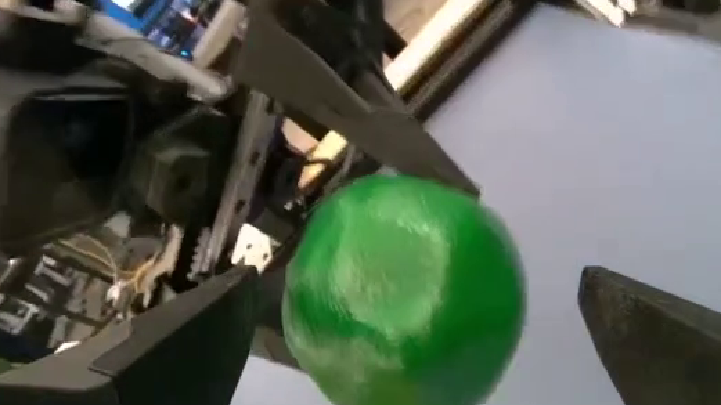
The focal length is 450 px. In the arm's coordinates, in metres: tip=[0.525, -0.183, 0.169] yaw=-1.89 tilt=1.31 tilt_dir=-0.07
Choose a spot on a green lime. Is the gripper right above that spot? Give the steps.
Green lime: pixel (404, 300)
Where the gripper would land: (420, 292)
Gap right in the image ≈ 0.004 m
Gap up in the image ≈ -0.011 m
Image right, in the arm's axes = (cos(yaw), sin(yaw)) = (cos(-1.89), sin(-1.89)) = (-0.314, -0.949)
Image up, in the arm's axes = (-sin(yaw), cos(yaw)) = (0.949, -0.314)
Move = gap right * image right + gap up * image up = 0.004 * (-0.314, -0.949) + (-0.011) * (0.949, -0.314) = (-0.012, 0.000) m
Goal = tip + move = (0.525, -0.183) + (-0.012, 0.000) = (0.513, -0.183) m
Length of the move = sqrt((-0.012)^2 + 0.000^2) = 0.012 m
Lined up (within 0.02 m)? 0.012 < 0.02, so yes
